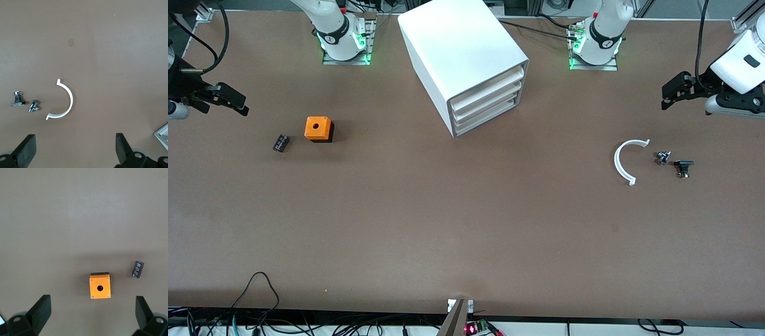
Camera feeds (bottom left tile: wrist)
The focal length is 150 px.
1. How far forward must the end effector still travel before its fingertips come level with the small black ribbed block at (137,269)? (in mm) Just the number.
370
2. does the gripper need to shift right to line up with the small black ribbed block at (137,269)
Yes.
